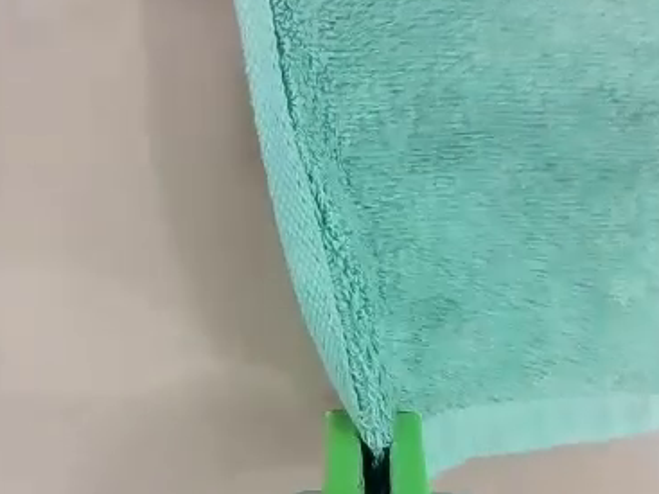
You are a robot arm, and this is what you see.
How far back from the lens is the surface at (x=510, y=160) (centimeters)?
14.9 cm
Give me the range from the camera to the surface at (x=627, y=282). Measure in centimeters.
16.2 cm
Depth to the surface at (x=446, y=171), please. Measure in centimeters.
14.8 cm
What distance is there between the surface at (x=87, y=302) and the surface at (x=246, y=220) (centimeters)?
5.1 cm
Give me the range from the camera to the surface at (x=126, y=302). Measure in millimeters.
171 mm
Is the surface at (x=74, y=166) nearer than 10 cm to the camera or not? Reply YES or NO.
NO
